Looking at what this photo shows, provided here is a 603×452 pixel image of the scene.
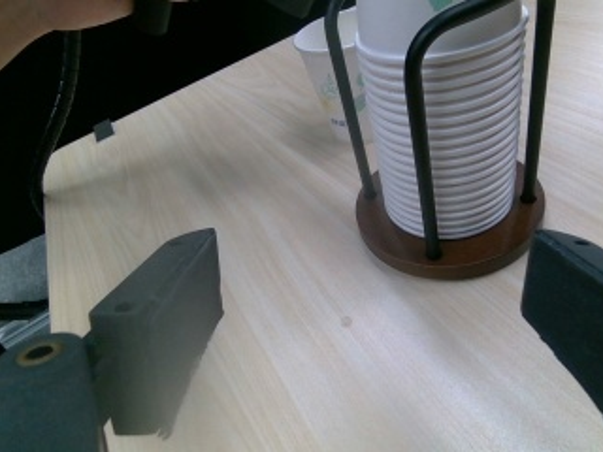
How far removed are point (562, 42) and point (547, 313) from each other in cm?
35.9

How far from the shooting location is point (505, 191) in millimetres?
199

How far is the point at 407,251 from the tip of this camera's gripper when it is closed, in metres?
0.11

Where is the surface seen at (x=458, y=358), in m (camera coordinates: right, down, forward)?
(0.071, 0.060, 0.178)

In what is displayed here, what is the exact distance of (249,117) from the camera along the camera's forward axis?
0.41 meters

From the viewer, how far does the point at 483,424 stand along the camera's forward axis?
15.7 centimetres

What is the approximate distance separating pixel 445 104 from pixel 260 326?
145mm

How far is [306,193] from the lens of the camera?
0.29 m

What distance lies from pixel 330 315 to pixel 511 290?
0.09 meters

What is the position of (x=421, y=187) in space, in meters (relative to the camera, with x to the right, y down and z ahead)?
(0.052, -0.017, 0.173)

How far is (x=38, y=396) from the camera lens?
2.13 inches

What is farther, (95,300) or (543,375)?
(95,300)

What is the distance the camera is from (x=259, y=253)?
10.43 inches

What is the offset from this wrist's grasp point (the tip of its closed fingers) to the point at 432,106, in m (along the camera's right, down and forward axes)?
(0.035, -0.055, 0.052)

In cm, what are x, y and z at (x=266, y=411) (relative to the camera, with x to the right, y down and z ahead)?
(-1.6, 8.5, 18.9)

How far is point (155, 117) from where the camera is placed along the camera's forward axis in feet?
1.55

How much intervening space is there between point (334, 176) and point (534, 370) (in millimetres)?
182

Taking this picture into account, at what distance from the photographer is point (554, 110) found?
27.8 centimetres

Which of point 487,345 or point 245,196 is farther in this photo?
point 245,196

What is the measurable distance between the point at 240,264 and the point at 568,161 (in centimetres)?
21.5

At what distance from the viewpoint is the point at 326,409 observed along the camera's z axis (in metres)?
0.18

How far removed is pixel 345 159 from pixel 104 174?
0.24 m

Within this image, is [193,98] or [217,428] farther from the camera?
[193,98]

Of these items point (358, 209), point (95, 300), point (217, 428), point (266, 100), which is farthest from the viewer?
point (266, 100)

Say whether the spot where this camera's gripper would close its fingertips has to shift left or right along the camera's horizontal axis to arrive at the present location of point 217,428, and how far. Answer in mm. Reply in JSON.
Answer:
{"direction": "left", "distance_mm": 56}

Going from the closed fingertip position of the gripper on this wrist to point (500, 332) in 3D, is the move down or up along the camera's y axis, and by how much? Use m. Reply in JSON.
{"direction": "down", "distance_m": 0.042}

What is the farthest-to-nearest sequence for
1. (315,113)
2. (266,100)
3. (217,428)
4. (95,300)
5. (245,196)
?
1. (266,100)
2. (315,113)
3. (245,196)
4. (95,300)
5. (217,428)
